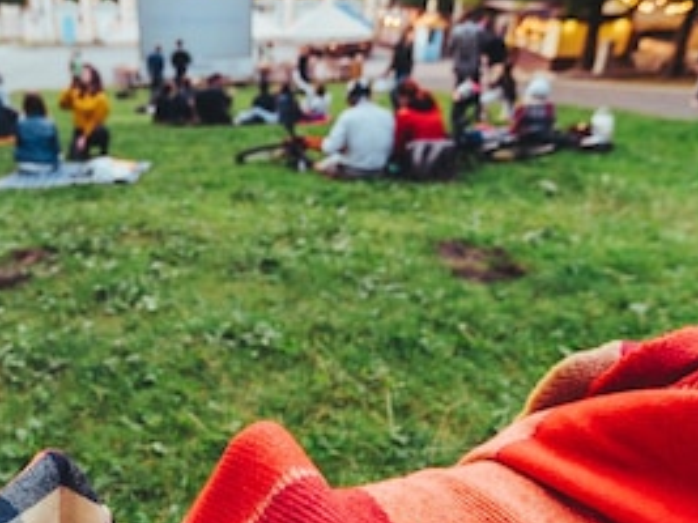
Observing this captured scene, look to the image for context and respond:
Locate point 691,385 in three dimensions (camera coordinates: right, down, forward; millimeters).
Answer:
(920, 360, 2222)

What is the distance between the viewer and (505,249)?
711cm

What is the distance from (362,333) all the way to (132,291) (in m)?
1.93

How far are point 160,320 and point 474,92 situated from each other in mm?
8976

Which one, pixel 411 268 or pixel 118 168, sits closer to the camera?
pixel 411 268

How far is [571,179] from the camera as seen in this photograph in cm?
1016

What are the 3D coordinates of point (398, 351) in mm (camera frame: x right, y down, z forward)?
(294, 609, 4907)

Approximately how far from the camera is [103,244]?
6983 mm

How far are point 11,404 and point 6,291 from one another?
6.71 ft

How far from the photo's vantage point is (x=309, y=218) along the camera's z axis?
812cm

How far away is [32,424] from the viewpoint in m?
3.72

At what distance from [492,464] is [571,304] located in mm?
3500

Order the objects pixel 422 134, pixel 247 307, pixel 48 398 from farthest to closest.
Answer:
pixel 422 134 > pixel 247 307 > pixel 48 398

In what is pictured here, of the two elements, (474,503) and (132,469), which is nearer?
(474,503)

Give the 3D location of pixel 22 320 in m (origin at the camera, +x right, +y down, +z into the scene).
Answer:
(-2.46, 0.43, 5.11)

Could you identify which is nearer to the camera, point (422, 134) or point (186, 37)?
point (422, 134)

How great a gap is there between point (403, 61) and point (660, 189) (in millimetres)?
11724

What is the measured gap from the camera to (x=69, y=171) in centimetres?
1023

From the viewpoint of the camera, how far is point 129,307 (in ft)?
17.8

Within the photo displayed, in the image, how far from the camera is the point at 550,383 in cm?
272

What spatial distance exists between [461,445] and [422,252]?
3293mm

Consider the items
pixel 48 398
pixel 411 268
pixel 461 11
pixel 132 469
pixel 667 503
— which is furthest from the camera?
pixel 461 11

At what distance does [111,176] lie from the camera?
9937 millimetres
